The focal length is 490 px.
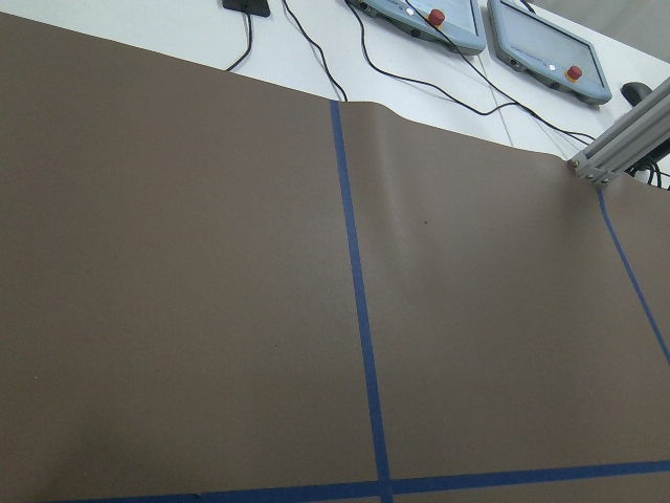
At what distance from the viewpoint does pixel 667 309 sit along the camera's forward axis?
610mm

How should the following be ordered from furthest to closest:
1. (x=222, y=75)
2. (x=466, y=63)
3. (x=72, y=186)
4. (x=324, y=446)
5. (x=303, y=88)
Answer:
(x=466, y=63), (x=303, y=88), (x=222, y=75), (x=72, y=186), (x=324, y=446)

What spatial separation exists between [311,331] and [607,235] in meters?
0.460

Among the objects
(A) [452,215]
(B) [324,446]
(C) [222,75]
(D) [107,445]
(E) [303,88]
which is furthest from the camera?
(E) [303,88]

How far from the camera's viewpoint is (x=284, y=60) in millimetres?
725

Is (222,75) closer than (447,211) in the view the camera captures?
Yes

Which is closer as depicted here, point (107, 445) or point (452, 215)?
point (107, 445)

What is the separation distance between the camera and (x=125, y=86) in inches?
17.33

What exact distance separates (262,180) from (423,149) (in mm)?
216

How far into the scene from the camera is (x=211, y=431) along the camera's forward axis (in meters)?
0.325

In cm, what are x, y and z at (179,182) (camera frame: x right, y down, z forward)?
(-13.2, -6.0, 41.2)

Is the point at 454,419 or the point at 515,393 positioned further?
the point at 515,393

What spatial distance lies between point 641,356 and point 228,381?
18.30 inches

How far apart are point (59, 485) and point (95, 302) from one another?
0.116 meters

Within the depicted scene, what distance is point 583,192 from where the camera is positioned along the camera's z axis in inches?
26.32

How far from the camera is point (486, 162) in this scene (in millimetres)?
609

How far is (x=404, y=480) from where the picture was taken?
1.187ft

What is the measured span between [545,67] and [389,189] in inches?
27.83

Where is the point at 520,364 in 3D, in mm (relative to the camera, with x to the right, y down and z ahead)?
(178, 106, 465)

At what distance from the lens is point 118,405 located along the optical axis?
0.311 meters

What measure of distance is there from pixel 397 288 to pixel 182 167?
0.220m

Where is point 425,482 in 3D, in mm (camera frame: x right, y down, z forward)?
(68, 173, 367)

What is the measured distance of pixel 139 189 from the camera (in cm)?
39.4
